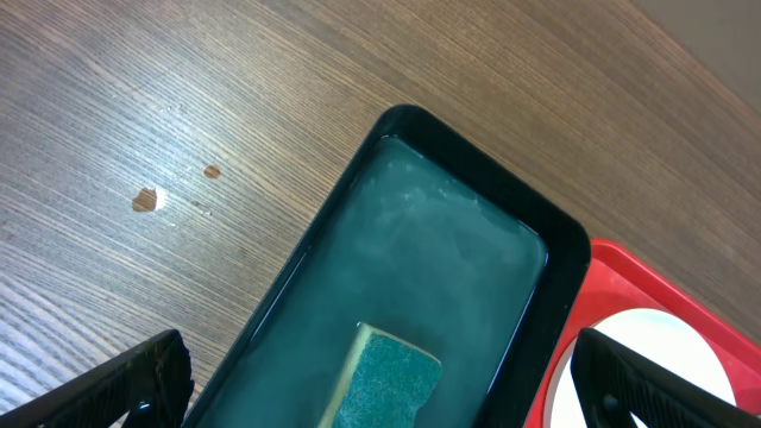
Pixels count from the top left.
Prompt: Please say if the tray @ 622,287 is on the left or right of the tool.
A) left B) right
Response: B) right

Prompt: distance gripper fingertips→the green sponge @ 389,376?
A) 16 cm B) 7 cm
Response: A) 16 cm

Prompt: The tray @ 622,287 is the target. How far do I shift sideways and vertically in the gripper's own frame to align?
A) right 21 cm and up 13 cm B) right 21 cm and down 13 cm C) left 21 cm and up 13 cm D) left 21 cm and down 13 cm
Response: B) right 21 cm and down 13 cm

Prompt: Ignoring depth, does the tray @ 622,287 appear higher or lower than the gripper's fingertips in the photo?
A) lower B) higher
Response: B) higher

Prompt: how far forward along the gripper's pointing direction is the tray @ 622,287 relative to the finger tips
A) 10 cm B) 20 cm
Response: B) 20 cm

